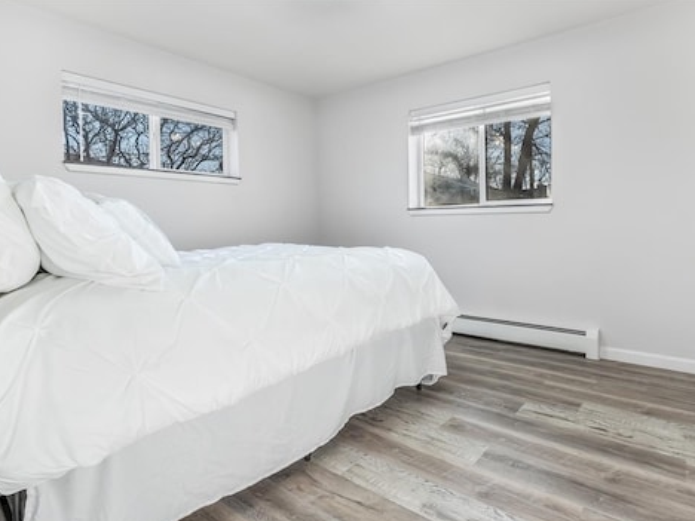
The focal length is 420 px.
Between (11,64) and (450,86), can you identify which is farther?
(450,86)

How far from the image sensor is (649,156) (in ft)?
8.03

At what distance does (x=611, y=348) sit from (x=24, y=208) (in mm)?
3093

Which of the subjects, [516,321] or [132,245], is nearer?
[132,245]

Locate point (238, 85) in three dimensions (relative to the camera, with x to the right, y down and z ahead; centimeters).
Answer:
(-93, -154, 381)

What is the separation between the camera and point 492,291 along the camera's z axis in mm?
3272

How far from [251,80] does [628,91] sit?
10.0 feet

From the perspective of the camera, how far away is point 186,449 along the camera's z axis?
4.35ft

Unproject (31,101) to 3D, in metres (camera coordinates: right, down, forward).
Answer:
(-1.90, -0.97, 2.82)

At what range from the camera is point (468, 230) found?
11.1 ft

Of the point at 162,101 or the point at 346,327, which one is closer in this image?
the point at 346,327

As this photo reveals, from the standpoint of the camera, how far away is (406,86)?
12.2 ft

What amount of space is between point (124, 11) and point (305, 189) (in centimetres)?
203

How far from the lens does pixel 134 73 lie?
10.5ft

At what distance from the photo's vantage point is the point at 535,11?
2.54 m

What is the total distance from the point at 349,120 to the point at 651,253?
288cm

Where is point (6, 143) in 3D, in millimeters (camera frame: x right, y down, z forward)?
(-1988, -694, 2741)

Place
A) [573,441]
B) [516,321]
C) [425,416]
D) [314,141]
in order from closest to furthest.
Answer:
[573,441] < [425,416] < [516,321] < [314,141]

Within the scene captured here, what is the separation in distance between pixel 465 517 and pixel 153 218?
2983 mm

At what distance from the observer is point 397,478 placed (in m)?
1.51

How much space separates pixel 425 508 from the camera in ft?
4.38

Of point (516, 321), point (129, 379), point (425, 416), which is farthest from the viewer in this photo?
point (516, 321)

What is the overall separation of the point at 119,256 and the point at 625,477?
5.94 feet
